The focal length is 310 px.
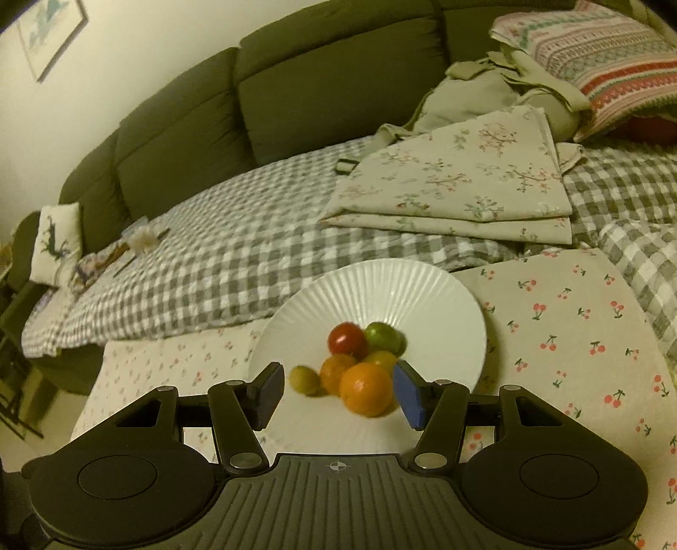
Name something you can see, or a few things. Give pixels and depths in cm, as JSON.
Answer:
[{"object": "white plate", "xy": [444, 305], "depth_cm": 26.3}, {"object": "smaller orange fruit", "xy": [334, 370], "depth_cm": 25.3}, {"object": "green fruit", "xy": [383, 336], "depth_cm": 26.5}, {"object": "big orange", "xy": [367, 389], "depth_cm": 21.7}, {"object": "red fruit", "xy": [348, 339], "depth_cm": 27.6}]

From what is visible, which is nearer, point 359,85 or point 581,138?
point 581,138

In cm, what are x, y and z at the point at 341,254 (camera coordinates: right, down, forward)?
(0.2, -4.3, 35.6)

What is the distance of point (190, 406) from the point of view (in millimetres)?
81

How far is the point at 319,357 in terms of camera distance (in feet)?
0.986

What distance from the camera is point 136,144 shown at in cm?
85.1

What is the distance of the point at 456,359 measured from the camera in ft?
0.738

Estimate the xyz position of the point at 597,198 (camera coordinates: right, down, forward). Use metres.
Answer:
(0.293, -0.107, 0.258)

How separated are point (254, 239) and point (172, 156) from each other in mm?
663

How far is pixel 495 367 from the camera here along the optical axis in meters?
0.230

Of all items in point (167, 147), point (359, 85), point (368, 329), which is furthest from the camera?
point (167, 147)

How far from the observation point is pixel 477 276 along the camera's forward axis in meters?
0.282

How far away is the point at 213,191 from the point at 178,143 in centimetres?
24.1

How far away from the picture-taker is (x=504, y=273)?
0.890 ft

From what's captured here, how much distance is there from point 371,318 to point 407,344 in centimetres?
4.9

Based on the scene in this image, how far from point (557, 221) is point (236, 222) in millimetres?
462

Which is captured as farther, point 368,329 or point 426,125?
point 426,125

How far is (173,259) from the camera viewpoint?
0.479 meters
